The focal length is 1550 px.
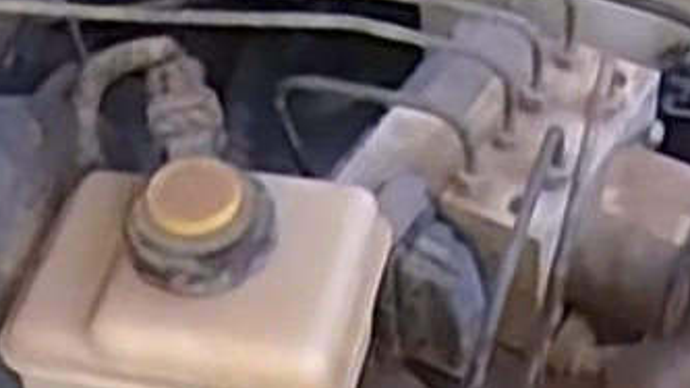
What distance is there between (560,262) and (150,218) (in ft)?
0.56

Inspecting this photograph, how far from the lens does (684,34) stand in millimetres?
644

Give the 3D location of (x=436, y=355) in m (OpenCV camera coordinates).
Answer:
(0.035, 0.062, 0.602)

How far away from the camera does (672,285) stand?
0.59 metres

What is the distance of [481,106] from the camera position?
600 millimetres

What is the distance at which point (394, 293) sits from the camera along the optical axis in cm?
58.1

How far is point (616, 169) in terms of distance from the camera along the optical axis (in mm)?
592

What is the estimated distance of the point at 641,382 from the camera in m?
0.70

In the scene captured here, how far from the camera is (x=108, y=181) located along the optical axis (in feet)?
1.76

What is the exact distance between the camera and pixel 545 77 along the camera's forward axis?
621mm

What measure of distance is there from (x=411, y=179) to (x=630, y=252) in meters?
0.09

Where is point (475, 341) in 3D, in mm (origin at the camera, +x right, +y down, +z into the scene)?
(49, 56, 594)

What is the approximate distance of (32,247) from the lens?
1.836ft

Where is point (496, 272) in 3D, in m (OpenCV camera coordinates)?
(0.057, 0.030, 0.590)

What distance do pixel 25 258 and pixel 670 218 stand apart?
0.24 meters
